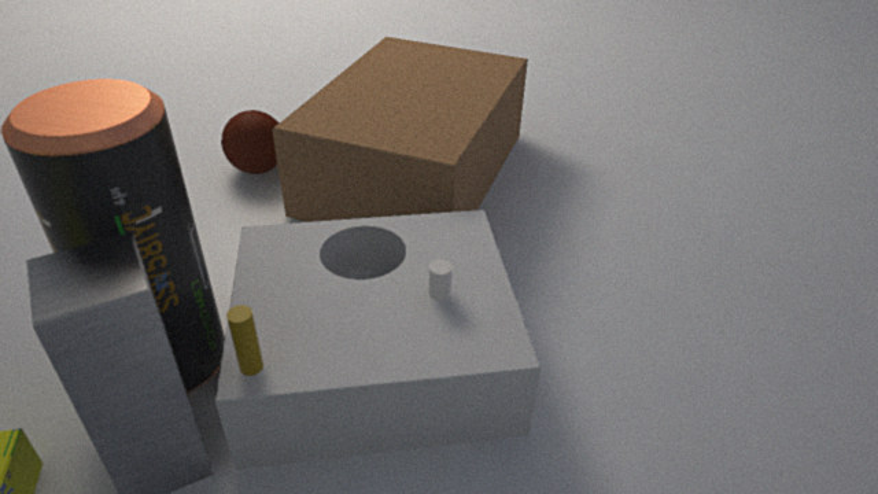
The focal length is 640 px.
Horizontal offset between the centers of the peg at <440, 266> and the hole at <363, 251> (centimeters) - 5 cm
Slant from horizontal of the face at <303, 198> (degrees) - 90 deg
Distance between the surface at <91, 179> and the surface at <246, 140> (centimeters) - 20 cm
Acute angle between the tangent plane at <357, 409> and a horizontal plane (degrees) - 90 deg
